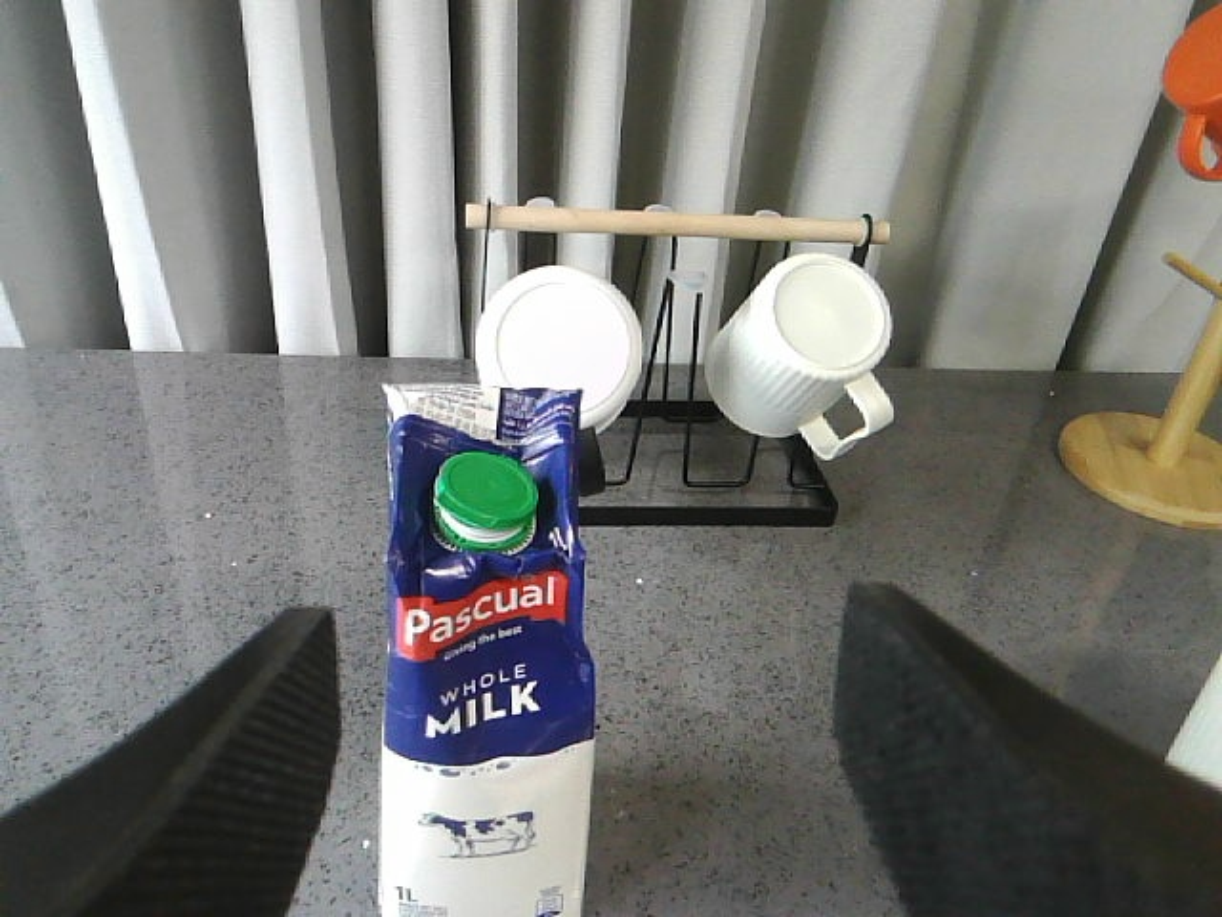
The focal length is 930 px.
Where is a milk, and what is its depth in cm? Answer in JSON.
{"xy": [487, 669], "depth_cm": 28.2}
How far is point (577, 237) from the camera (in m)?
0.671
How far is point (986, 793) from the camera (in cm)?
8.0
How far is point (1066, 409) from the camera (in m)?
0.744
